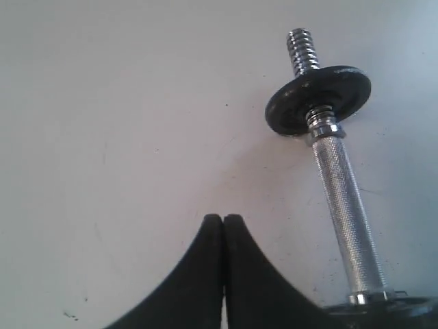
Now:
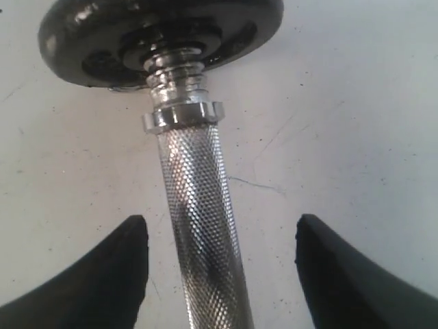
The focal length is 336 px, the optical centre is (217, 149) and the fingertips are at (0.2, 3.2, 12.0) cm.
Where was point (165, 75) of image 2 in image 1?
[316, 117]
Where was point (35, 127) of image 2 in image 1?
[242, 157]
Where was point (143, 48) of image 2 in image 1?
[306, 107]
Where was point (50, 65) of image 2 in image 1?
[267, 120]
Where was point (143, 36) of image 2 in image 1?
[306, 101]
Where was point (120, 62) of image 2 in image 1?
[293, 117]
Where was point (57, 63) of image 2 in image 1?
[272, 118]
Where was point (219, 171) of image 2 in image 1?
[346, 157]
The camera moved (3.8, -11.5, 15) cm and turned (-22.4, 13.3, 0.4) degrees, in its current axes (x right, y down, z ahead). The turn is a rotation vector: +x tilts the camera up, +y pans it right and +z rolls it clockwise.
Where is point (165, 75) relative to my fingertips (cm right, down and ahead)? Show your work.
Match in image 1: (316, 117)
Lens distortion: small
With the camera's turn undone = (316, 117) rotated by (22.4, -13.3, -0.4) degrees = (240, -25)
Parallax in y = -25 - 75 = -100 px
Pixels from centre = -25 - 149 = -174 px
Depth = (focal length · move down - pixels from centre · move ahead) / parallax = (336 · (-11.5) - (-174) · 15) / (-100) = (-3864 - (-2610)) / (-100) = -1254 / (-100) = 12.5 cm
Right of the camera = (x - centre x) · depth / focal length = (165 - 217) · 12.5 / 336 = -1.9 cm
Down from the camera = (y - centre y) · depth / focal length = (75 - 149) · 12.5 / 336 = -2.8 cm
From the fingertips = (right, down, depth) - fingertips = (-1.9, -2.8, 12.5) - (0.2, 3.2, 12.0) = (-2.1, -6.0, 0.5) cm
Between the fingers? no
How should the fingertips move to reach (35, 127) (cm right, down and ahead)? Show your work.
Match in image 1: (242, 157)
Lens distortion: small
With the camera's turn undone = (242, 157) rotated by (22.4, -13.3, -0.4) degrees = (161, 19)
Parallax in x = 161 - 35 = 126 px
Pixels from centre = 161 - 217 = -56 px
Depth = (focal length · move right - pixels from centre · move ahead) / parallax = (336 · 3.8 - (-56) · 15) / 126 = (1276.8 - (-840)) / 126 = 2116.8 / 126 = 16.8 cm
Right of the camera = (x - centre x) · depth / focal length = (35 - 217) · 16.8 / 336 = -9.1 cm
Down from the camera = (y - centre y) · depth / focal length = (127 - 149) · 16.8 / 336 = -1.1 cm
From the fingertips = (right, down, depth) - fingertips = (-9.1, -1.1, 16.8) - (0.2, 3.2, 12.0) = (-9.3, -4.3, 4.8) cm
Between the fingers? no
